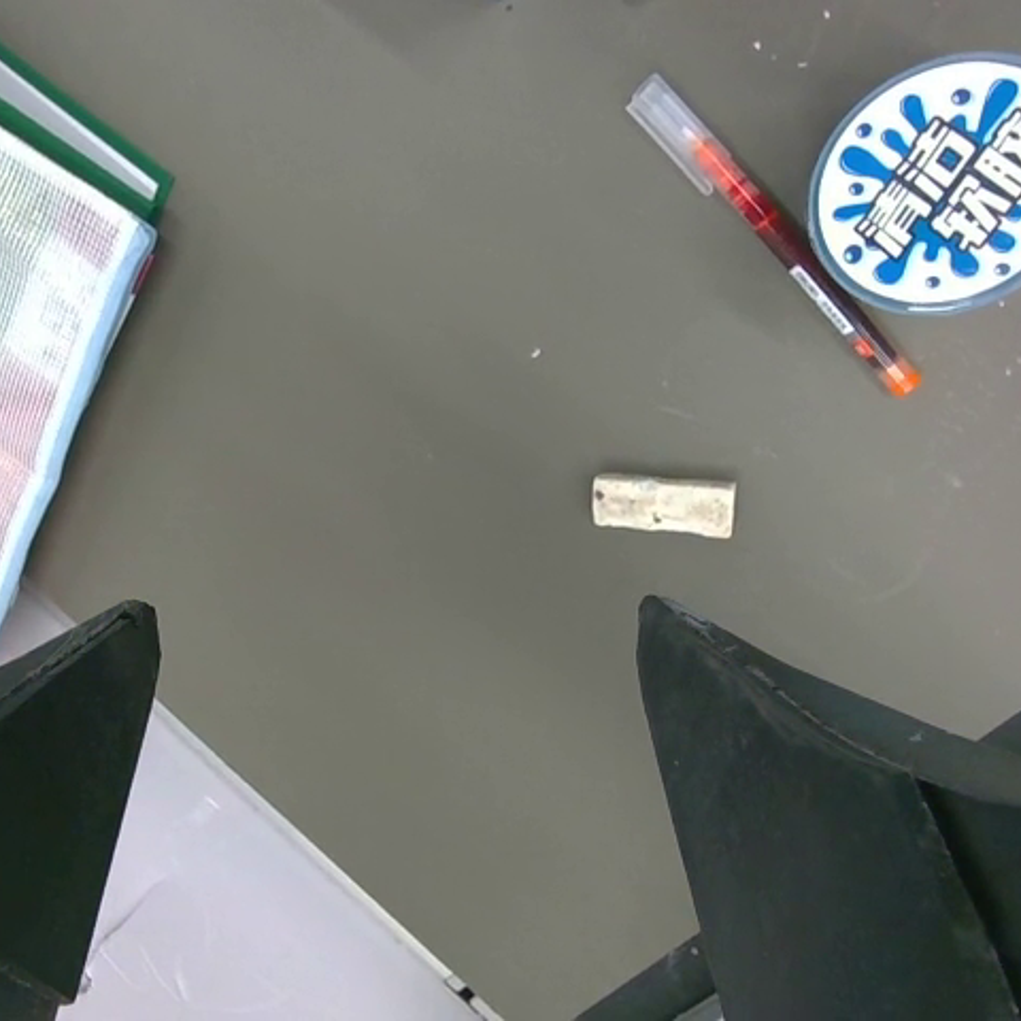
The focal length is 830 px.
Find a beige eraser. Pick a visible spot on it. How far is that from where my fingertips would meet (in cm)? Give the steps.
Where the fingertips would meet: pixel (392, 619), depth ~ 14.9 cm
Beige eraser: pixel (628, 500), depth ~ 33.5 cm
Ahead = object depth - fingertip depth = 33.5 - 14.9 = 18.6 cm
Right of the fingertips ~ 9.6 cm
Down from the fingertips ~ -2.4 cm
Total distance = sqrt(ahead**2 + right**2 + down**2) = sqrt(18.6**2 + 9.6**2 + (-2.4)**2) = 21.1 cm
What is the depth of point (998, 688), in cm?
30.6
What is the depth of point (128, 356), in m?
0.441
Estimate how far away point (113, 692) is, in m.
0.129
